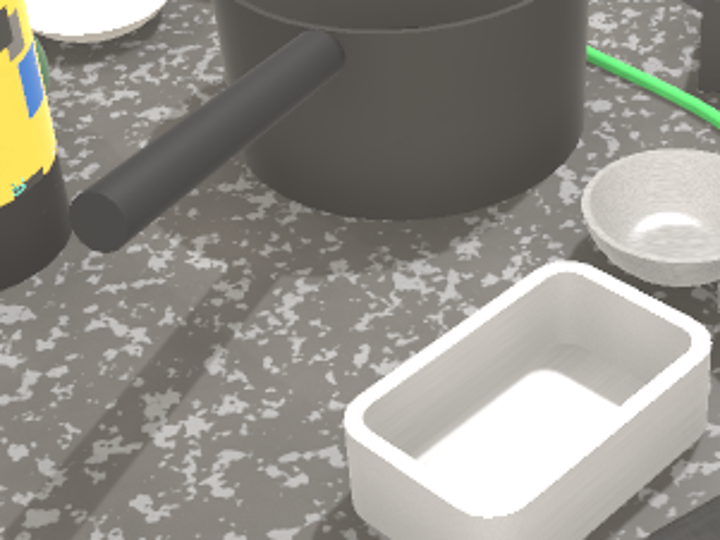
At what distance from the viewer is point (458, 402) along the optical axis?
0.62 metres

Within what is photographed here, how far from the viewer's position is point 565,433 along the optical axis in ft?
2.02

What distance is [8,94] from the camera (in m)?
0.67

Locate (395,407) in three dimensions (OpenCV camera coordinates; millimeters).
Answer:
(13, 48, 595)

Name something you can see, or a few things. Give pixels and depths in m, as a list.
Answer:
- pot (381, 91): 0.689 m

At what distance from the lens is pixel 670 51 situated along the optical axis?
2.707 ft

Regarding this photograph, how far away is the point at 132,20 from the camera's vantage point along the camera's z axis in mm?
856

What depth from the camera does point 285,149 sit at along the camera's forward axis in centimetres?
73.1

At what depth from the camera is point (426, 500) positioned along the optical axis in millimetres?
553

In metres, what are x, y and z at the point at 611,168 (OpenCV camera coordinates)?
(0.106, -0.043, 0.702)

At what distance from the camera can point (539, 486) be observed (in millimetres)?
546
